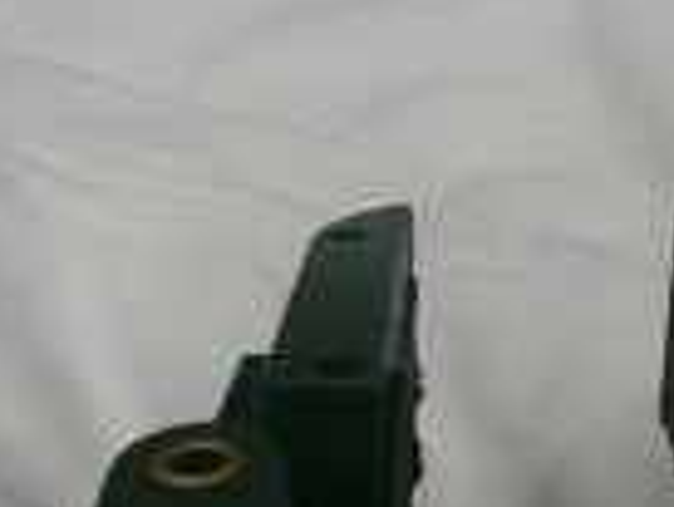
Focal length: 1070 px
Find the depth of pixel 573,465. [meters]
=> approx. 0.14 meters
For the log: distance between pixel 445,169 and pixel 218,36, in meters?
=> approx. 0.06 meters
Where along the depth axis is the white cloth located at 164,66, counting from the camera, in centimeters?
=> approx. 20 centimeters
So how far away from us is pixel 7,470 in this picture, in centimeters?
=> approx. 15 centimeters
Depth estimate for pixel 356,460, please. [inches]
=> approx. 3 inches
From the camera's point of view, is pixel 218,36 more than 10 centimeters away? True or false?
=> true
